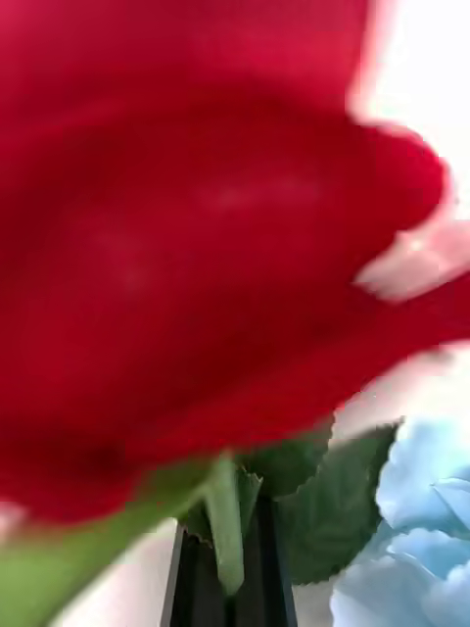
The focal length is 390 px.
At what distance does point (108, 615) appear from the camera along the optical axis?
0.111 metres

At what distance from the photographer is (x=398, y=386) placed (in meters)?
0.111

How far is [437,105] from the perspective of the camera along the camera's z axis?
0.109 m

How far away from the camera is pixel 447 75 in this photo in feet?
0.356

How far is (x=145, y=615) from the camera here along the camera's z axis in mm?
112
